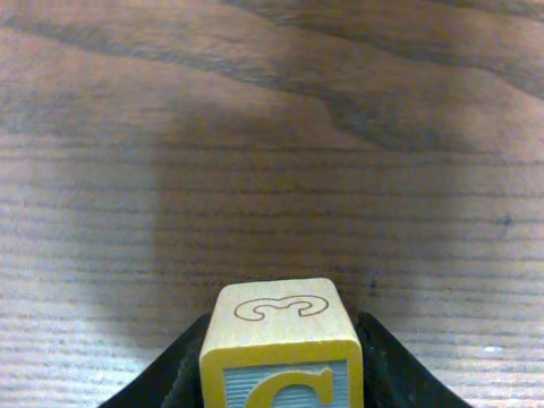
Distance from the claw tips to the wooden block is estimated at 2.9 cm.
